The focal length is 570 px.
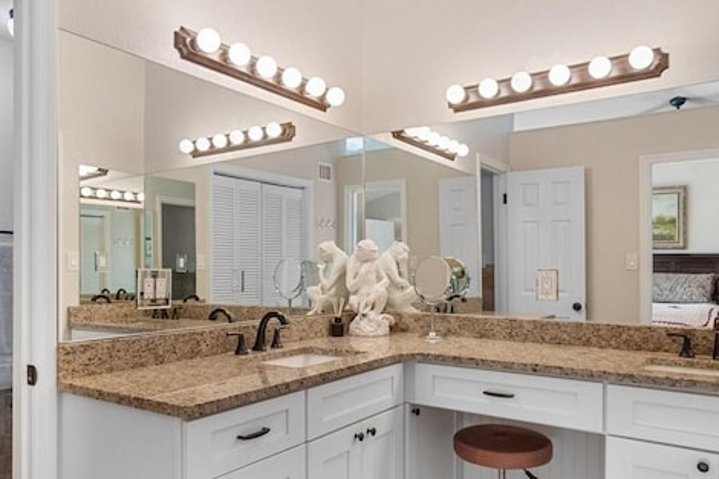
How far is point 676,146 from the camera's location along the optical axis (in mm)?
2329

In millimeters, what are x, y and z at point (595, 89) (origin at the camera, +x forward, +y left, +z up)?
(2450, -965, 614)

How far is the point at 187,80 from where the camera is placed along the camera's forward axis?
2.09m

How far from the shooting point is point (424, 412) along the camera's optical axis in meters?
2.34

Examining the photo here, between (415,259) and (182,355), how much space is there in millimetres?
1326

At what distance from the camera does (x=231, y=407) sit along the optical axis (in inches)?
55.6

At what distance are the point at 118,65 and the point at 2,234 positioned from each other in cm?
138

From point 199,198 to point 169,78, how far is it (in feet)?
1.47

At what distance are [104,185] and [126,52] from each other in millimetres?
455

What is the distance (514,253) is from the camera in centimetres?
266

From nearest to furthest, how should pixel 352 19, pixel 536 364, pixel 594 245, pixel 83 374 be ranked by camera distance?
pixel 83 374 → pixel 536 364 → pixel 594 245 → pixel 352 19

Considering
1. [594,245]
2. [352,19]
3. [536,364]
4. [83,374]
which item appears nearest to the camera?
[83,374]

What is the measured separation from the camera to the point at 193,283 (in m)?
2.09

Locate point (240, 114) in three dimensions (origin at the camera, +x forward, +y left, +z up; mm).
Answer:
(2351, 493, 518)

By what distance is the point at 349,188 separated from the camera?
9.61 feet

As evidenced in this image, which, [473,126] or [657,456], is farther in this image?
[473,126]

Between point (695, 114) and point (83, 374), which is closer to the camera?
point (83, 374)

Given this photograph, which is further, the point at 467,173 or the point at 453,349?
the point at 467,173

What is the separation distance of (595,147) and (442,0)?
1.02m

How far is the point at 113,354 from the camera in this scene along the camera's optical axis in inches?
67.6

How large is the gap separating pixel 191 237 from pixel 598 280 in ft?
5.48

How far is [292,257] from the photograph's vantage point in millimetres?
2631

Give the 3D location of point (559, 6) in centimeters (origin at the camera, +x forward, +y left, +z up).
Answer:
(253, -84, 99)
